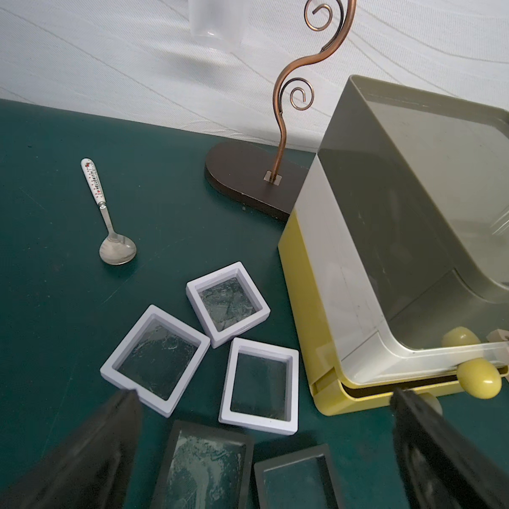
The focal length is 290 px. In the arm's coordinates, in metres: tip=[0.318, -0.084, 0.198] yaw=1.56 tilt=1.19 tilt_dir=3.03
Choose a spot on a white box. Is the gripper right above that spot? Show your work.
White box: pixel (234, 271)
Spot straight below the gripper: (209, 467)
Offset right in the image ~ 0.005 m
Offset up in the image ~ 0.172 m
Image right, in the arm's axes = (cos(yaw), sin(yaw)) = (cos(1.56), sin(1.56)) = (0.011, 1.000)
Image up, in the arm's axes = (-sin(yaw), cos(yaw)) = (-1.000, 0.011)
Move = offset right * image right + offset up * image up = 0.005 * (0.011, 1.000) + 0.172 * (-1.000, 0.011) = (-0.172, 0.007) m
Target = tip + move = (0.318, -0.084) + (-0.172, 0.007) = (0.146, -0.077) m
Length of the move = sqrt((-0.172)**2 + 0.007**2) = 0.172 m
Lined up (within 0.02 m)? 0.172 >= 0.02, so no
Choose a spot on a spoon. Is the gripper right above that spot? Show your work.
Spoon: pixel (118, 250)
Spot straight below the gripper: (209, 467)
Offset right in the image ~ -0.122 m
Offset up in the image ~ 0.177 m
Image right, in the arm's axes = (cos(yaw), sin(yaw)) = (cos(1.56), sin(1.56)) = (0.011, 1.000)
Image up, in the arm's axes = (-sin(yaw), cos(yaw)) = (-1.000, 0.011)
Move = offset right * image right + offset up * image up = -0.122 * (0.011, 1.000) + 0.177 * (-1.000, 0.011) = (-0.178, -0.120) m
Target = tip + move = (0.318, -0.084) + (-0.178, -0.120) = (0.140, -0.204) m
Length of the move = sqrt((-0.178)**2 + (-0.120)**2) = 0.215 m
Lined up (within 0.02 m)? 0.215 >= 0.02, so no
